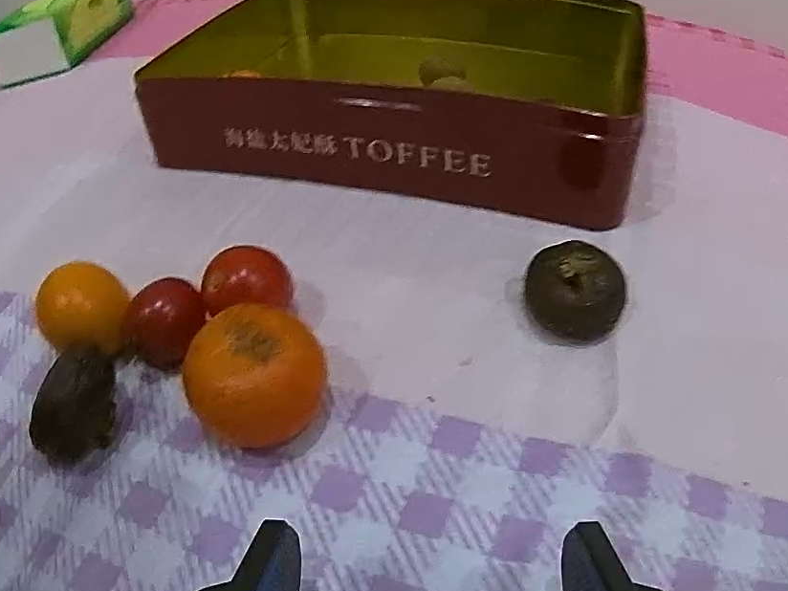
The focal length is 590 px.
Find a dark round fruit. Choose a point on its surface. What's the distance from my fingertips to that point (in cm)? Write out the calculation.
Where the fingertips would meet: at (433, 542), depth ≈ 12.9 cm
Dark round fruit: at (574, 283), depth ≈ 17.7 cm
Forward = object depth - fingertip depth = 17.7 - 12.9 = 4.8 cm
Right of the fingertips ≈ 4.4 cm
Down from the fingertips ≈ -6.6 cm
Straight-line distance = sqrt(forward^2 + right^2 + down^2) = sqrt(4.8^2 + 4.4^2 + (-6.6)^2) = 9.3 cm
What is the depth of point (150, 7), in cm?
46.5
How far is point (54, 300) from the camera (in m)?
0.168
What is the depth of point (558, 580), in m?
0.140
